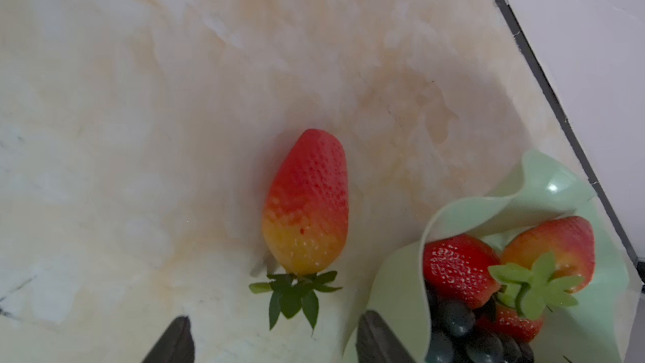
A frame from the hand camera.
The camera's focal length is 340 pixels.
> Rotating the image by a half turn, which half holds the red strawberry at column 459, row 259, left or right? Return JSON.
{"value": "left"}
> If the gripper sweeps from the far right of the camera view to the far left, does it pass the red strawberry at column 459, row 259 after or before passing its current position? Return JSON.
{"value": "before"}
